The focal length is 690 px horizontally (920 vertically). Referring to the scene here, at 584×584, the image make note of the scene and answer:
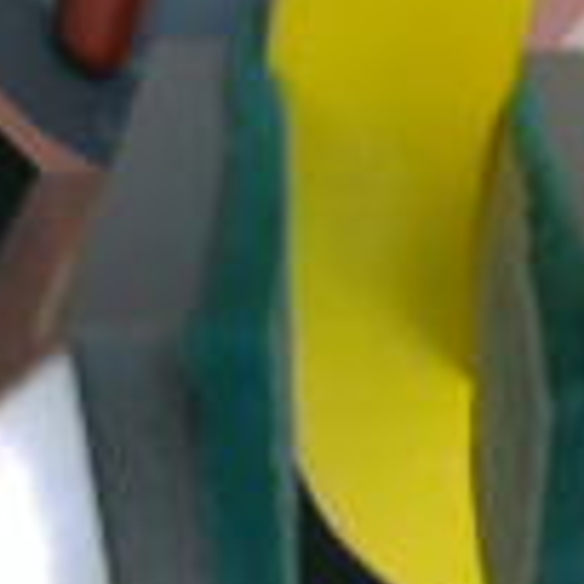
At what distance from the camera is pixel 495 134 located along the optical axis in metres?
0.074

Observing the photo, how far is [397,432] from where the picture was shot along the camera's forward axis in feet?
0.287

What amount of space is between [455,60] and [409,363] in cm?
2.8

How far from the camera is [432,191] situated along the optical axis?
7.7 cm

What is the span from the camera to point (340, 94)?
2.89 inches

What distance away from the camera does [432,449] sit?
8.8cm

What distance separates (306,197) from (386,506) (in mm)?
34

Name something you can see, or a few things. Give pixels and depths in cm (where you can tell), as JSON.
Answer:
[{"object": "yellow banana", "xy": [409, 271], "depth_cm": 8.0}, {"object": "grey pot", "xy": [65, 111]}]

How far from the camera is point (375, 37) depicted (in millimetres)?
71

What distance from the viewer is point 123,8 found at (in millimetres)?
212

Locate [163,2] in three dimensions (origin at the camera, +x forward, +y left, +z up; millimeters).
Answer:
(231, 42, 72)

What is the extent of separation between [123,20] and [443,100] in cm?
16.2

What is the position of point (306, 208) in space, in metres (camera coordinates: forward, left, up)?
(0.078, -0.002, 0.007)

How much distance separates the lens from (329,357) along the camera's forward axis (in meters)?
0.084
